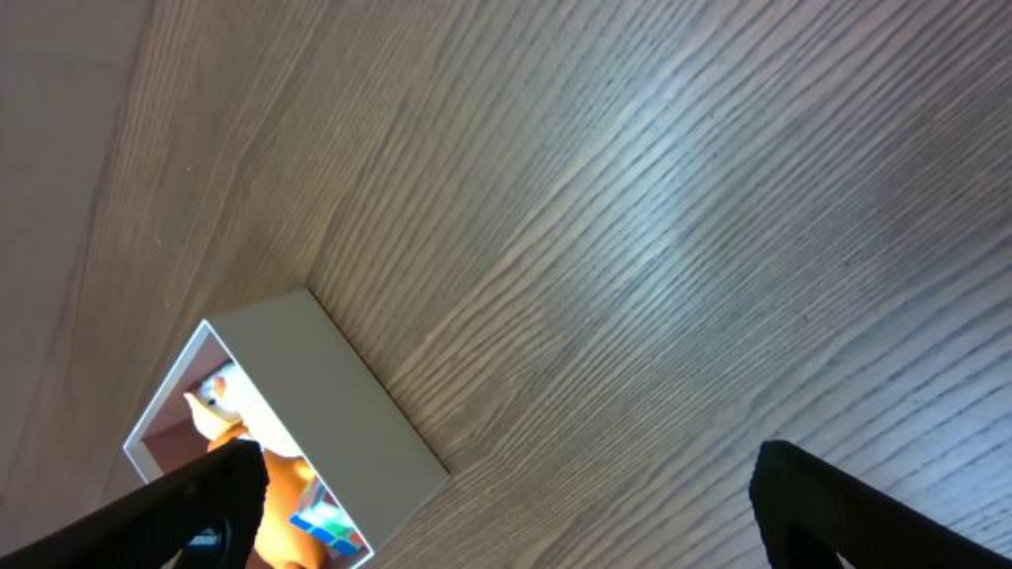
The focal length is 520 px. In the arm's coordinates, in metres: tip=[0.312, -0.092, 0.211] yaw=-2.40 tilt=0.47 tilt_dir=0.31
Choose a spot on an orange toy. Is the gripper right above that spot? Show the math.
Orange toy: pixel (286, 546)
Going straight down, the gripper lands at: (668, 261)
Offset right in the image ≈ -0.269 m
Offset up in the image ≈ -0.246 m
Image right, in the arm's axes = (cos(yaw), sin(yaw)) = (cos(-2.40), sin(-2.40)) = (-0.737, -0.675)
Image up, in the arm's axes = (-sin(yaw), cos(yaw)) = (0.675, -0.737)
Move = offset right · image right + offset up · image up = -0.269 · (-0.737, -0.675) + (-0.246) · (0.675, -0.737) = (0.032, 0.363) m
Target = tip + move = (0.312, -0.092) + (0.032, 0.363) = (0.344, 0.271) m
Distance to move = √(0.032² + 0.363²) = 0.364 m
Lined up (within 0.02 m)? 0.364 ≥ 0.02, so no
